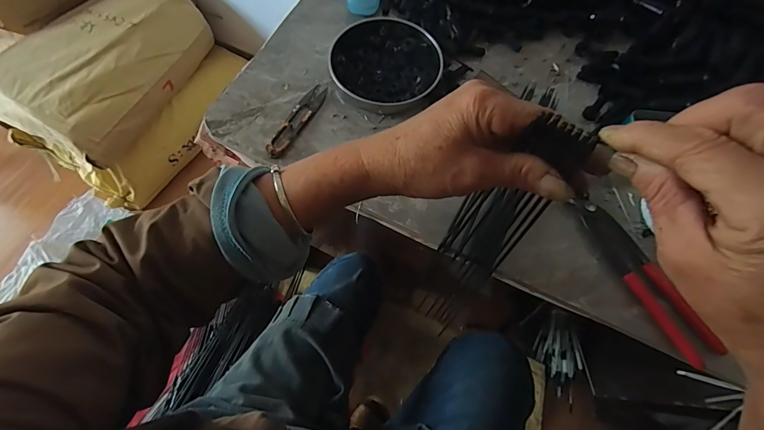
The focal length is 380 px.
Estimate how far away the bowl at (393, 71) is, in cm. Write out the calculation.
Opposite edges: (329, 65), (443, 65)
Real span ≈ 14.5 cm
Span in pixels = 443 - 329 = 114 px
Depth = focal length * real span / span in pixels = 380 * 14.5 / 114 = 48.3 cm
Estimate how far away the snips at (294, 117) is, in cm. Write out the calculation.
Opposite edges: (325, 85), (270, 157)
Real span ≈ 11.0 cm
Span in pixels = sqrt((325 - 270)^2 + (157 - 85)^2) = 91 px
Depth = focal length * real span / span in pixels = 380 * 11.0 / 91 = 45.9 cm
